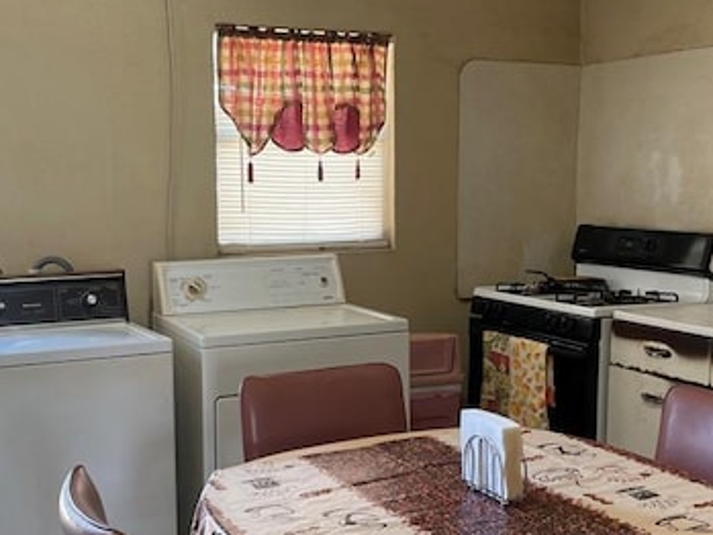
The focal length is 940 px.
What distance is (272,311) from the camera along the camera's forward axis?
11.7 ft

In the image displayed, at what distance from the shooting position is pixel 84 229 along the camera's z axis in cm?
343

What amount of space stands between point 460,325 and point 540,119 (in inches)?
39.3

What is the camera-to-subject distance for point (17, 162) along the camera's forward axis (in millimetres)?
3312

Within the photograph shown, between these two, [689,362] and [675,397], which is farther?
[689,362]

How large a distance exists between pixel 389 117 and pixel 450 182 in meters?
0.40

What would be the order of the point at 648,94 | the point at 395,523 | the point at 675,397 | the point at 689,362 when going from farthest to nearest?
the point at 648,94, the point at 689,362, the point at 675,397, the point at 395,523

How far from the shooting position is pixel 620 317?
11.2 ft

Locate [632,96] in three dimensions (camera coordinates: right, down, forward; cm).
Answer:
(119, -74, 408)

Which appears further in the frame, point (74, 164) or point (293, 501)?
point (74, 164)

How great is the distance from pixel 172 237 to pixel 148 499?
43.3 inches

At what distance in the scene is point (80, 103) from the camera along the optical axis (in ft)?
11.1

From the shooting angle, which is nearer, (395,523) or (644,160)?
(395,523)

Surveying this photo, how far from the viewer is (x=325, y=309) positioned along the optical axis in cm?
363

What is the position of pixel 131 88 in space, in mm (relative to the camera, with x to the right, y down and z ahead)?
(-830, -659, 3481)

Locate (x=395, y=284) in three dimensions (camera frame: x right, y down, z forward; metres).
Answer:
(0.17, 0.07, 4.02)

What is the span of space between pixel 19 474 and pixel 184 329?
2.37ft

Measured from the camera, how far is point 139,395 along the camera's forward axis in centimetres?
282

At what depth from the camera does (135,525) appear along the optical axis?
112 inches

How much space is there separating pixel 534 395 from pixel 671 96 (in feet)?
4.45

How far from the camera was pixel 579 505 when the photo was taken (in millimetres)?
1842

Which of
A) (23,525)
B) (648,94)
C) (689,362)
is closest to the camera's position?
(23,525)

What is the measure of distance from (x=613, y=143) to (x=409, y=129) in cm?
94
